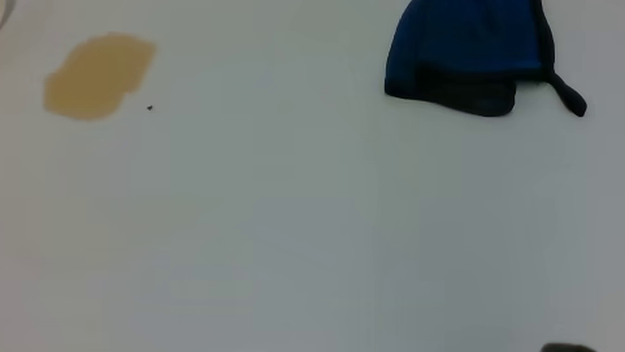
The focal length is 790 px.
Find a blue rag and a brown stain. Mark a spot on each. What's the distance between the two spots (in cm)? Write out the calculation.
Blue rag: at (471, 37), depth ≈ 61.4 cm
Brown stain: at (107, 69), depth ≈ 62.6 cm
Offset in the image plane ≈ 28.6 cm
Depth offset = 62.6 - 61.4 = 1.2 cm
Total distance = √(offset in the image plane² + depth offset²) = √(28.6² + 1.2²) = 28.6 cm
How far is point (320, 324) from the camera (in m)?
0.506
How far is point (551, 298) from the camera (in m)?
0.512
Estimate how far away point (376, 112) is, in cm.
59.6
